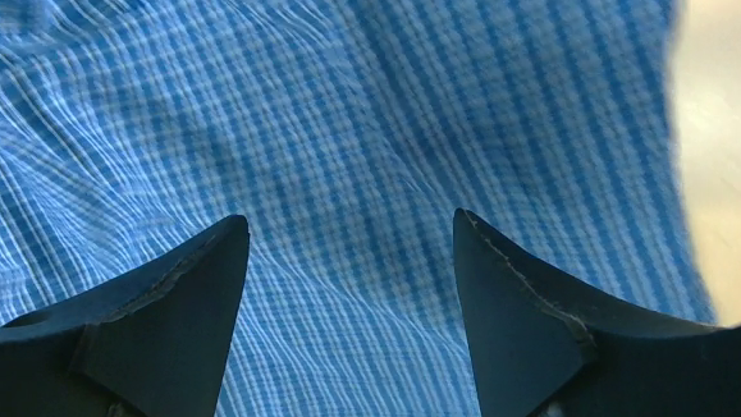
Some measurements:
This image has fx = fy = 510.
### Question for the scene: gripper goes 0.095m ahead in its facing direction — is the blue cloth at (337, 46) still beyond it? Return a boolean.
False

